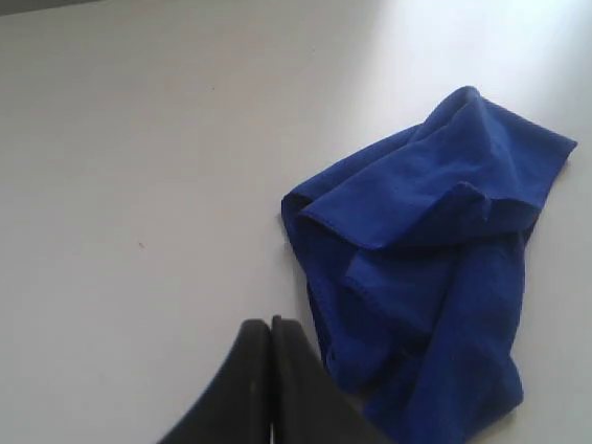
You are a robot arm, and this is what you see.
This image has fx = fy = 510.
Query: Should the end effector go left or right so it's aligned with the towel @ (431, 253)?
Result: Right for the towel @ (431, 253).
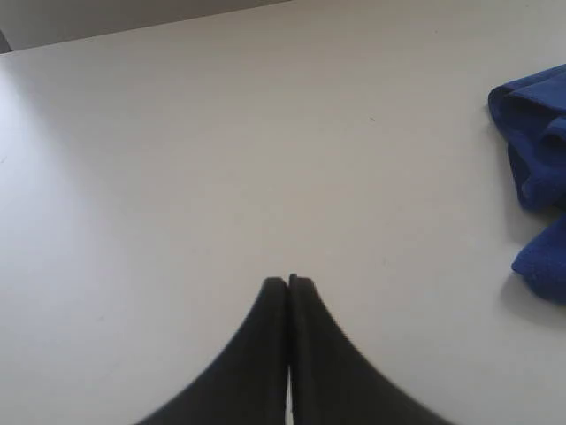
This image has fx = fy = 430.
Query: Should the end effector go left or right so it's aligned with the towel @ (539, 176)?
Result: Right for the towel @ (539, 176).
